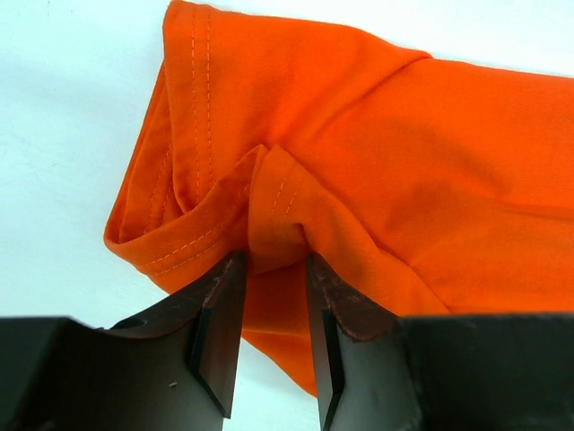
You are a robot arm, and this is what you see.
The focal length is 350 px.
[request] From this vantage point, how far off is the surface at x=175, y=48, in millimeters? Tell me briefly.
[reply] Close to 141 mm.
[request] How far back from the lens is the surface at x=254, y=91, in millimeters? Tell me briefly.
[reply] Estimated at 149 mm.
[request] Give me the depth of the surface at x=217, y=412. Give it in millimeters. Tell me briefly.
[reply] Somewhere near 95 mm.
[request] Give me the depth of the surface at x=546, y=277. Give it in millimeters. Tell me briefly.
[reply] Depth: 155 mm.
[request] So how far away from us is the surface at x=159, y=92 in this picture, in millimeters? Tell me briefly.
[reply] 161 mm.
